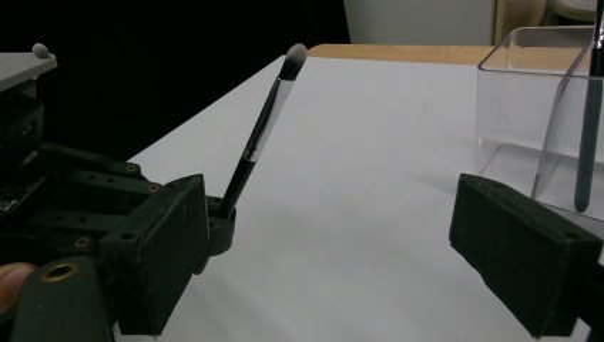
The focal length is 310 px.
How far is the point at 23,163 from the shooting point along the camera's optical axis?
0.153 meters

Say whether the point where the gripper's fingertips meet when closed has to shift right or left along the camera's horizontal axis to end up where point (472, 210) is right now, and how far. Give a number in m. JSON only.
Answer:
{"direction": "right", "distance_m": 0.039}

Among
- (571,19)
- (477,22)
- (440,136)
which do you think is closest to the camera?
(440,136)

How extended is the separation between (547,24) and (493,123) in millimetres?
1892

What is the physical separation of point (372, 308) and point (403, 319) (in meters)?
0.021

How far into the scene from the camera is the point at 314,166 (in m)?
0.335

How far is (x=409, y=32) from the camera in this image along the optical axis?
1.480 m

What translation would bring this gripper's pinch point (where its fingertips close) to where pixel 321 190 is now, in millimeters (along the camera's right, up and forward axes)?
(10, -13, 190)

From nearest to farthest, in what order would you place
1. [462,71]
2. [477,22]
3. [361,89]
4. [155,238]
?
1. [155,238]
2. [462,71]
3. [361,89]
4. [477,22]

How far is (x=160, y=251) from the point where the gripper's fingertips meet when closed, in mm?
61

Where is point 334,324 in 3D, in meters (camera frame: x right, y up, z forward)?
(0.022, -0.101, 0.203)

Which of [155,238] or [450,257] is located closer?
[155,238]

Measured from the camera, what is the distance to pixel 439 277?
0.205 metres

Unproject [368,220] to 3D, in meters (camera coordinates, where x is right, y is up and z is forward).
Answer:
(0.056, -0.041, 0.258)

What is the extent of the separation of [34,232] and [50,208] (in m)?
0.031

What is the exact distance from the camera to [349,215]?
0.879ft

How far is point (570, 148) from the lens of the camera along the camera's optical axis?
18.0 centimetres

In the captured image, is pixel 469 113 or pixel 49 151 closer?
pixel 49 151

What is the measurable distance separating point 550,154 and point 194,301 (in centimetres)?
27.5

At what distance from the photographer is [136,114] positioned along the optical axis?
1115 mm

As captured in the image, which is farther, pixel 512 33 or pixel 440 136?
pixel 440 136

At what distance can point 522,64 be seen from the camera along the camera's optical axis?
0.710 ft

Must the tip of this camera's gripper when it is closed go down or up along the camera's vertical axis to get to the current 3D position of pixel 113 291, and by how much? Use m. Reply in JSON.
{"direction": "down", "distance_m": 0.017}

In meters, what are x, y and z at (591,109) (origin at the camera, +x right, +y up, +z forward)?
(0.151, 0.032, 0.160)

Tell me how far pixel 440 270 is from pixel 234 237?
0.178 metres

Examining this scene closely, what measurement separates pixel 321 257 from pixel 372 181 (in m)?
0.089

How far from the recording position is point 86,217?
14.4 cm
